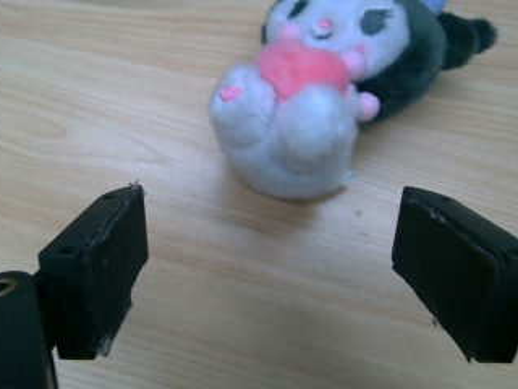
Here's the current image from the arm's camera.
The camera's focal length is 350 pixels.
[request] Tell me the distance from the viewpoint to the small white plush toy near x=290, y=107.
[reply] 107 mm
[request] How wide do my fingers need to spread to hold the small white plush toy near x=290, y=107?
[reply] 47 mm
